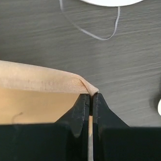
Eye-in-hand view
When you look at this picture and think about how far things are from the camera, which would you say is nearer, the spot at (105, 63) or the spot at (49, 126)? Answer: the spot at (49, 126)
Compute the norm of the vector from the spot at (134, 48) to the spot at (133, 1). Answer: roughly 92 mm
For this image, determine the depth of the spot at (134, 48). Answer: roughly 379 mm
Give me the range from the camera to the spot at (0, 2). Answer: roughly 351 mm
